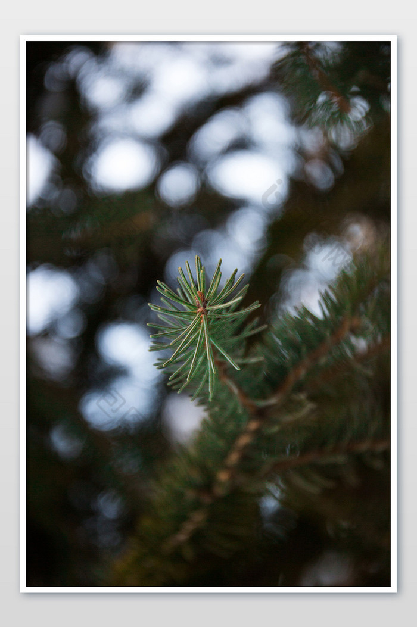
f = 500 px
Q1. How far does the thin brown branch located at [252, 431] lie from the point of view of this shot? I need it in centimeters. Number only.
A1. 22.1

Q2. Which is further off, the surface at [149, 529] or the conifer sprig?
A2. surface at [149, 529]

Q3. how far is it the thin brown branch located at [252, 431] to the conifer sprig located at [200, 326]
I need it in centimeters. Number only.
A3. 8.1

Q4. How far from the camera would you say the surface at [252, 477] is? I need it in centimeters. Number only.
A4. 25.6

